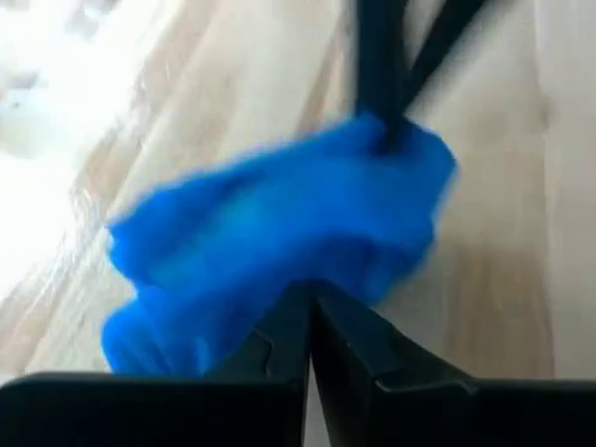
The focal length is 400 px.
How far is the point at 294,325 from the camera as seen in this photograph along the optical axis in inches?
2.96

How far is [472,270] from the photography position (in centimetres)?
14.4

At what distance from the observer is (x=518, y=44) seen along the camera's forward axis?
0.195 metres

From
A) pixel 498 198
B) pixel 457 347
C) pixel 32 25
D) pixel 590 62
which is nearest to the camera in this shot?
pixel 457 347

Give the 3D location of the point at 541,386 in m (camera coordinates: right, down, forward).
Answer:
(0.021, 0.014, 0.036)

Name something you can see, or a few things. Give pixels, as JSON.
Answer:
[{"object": "blue cloth", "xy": [271, 297]}]

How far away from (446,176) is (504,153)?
71 mm

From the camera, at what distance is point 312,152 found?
10.8 centimetres

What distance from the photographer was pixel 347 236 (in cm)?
10.5

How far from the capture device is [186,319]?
0.106m

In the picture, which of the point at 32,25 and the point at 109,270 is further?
the point at 32,25

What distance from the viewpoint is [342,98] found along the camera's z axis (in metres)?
0.198

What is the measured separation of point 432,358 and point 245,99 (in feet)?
0.576

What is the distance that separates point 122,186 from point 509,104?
180mm

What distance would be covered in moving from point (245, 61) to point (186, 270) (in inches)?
6.25

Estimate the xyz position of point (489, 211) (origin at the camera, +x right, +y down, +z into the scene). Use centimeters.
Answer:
(7.0, -0.4, 15.4)

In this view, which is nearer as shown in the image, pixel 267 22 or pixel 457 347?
pixel 457 347

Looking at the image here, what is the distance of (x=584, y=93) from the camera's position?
6.84 inches
